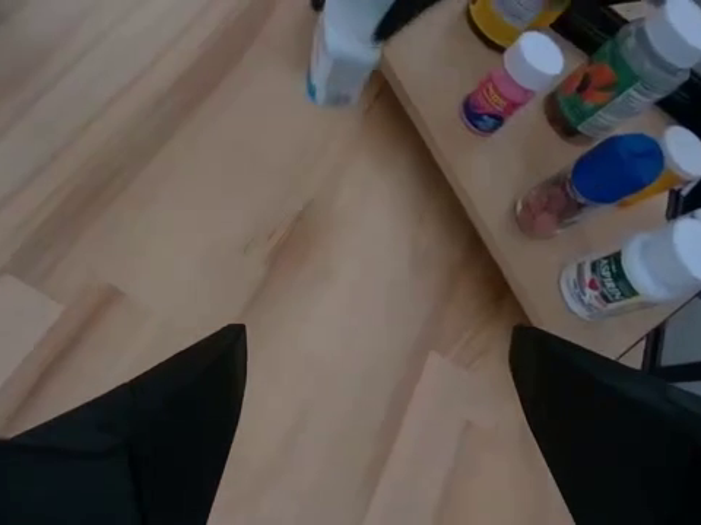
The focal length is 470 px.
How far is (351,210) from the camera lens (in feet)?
1.260

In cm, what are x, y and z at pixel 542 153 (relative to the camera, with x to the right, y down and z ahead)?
(16.8, -9.5, 41.8)

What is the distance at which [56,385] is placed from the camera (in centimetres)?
27.2

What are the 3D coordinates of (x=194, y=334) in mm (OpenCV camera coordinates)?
(-103, 48, 309)

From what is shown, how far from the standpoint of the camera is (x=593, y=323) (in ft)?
1.220

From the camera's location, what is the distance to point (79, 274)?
0.973ft

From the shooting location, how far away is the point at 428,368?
36.1cm

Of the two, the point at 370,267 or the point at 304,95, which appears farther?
the point at 304,95

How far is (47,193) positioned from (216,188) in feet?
0.361

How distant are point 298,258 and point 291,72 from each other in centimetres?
17.3

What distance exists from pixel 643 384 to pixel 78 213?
12.98 inches

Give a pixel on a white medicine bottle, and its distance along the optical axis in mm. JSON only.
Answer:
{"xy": [342, 61], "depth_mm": 296}

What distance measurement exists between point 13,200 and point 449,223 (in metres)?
0.324

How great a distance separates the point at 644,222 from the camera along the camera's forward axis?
1.431 feet

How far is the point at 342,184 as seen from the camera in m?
0.390

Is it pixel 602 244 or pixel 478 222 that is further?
pixel 602 244

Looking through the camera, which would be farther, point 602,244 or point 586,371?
point 602,244

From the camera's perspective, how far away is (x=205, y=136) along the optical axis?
0.361 metres
